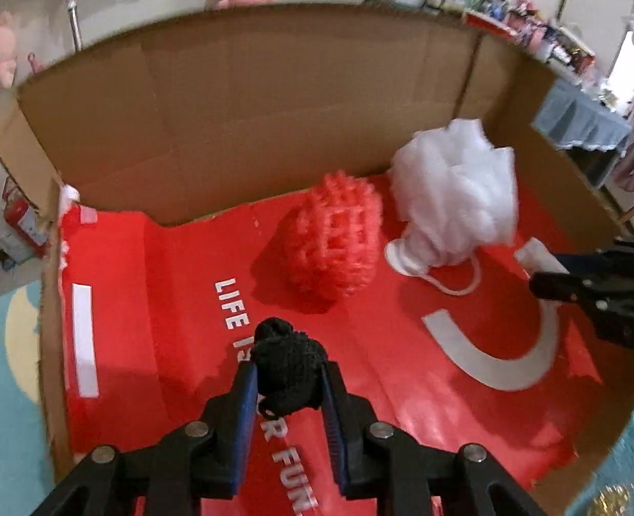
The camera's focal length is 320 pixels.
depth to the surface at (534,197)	23.6 centimeters
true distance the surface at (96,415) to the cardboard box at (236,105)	16.8 centimeters
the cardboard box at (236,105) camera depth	15.2 centimeters
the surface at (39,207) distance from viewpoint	10.4 centimeters
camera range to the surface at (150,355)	13.2 centimeters
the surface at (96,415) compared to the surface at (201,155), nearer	the surface at (96,415)
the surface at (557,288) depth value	15.6 centimeters
